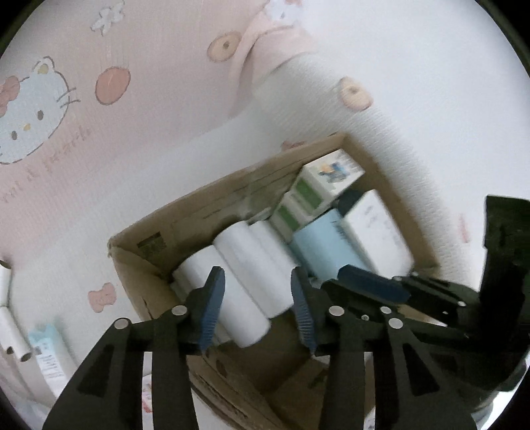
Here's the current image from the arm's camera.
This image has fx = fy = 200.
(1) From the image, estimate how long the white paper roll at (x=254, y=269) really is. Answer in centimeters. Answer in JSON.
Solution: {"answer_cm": 10.5}
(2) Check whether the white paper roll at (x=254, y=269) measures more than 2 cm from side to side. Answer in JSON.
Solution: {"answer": true}
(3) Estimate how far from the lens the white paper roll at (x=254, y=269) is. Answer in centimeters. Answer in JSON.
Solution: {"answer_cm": 20.1}
